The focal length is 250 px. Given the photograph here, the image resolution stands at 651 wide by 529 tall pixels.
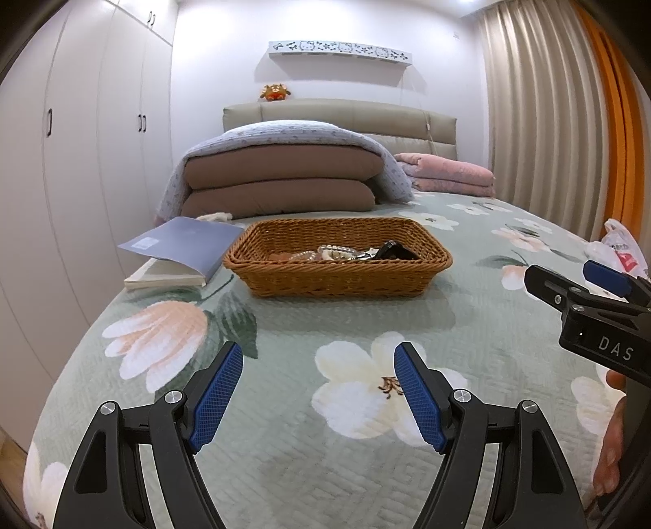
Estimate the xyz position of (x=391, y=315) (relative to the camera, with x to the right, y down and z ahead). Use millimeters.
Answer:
(86, 45, 293)

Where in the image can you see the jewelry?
(334, 254)

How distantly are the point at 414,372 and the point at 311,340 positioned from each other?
0.18 m

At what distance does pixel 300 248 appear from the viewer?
1.455ft

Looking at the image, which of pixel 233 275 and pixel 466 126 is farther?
pixel 466 126

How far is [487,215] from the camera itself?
0.84 m

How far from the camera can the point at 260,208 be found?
721 millimetres

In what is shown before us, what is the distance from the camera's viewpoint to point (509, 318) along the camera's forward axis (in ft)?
0.88

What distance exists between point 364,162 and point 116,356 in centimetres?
80.8

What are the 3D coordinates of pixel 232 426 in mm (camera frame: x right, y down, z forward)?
(-69, 117, 165)

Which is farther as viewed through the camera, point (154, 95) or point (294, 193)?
point (154, 95)

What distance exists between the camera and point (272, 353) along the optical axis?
0.794 ft

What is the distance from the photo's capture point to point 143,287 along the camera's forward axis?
1.190ft

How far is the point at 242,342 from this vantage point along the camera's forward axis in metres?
0.25

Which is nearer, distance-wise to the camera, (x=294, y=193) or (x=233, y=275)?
(x=233, y=275)

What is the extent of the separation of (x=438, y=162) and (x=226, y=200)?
1209 millimetres

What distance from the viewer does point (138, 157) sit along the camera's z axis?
1.18m

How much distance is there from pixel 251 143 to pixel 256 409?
71.0cm
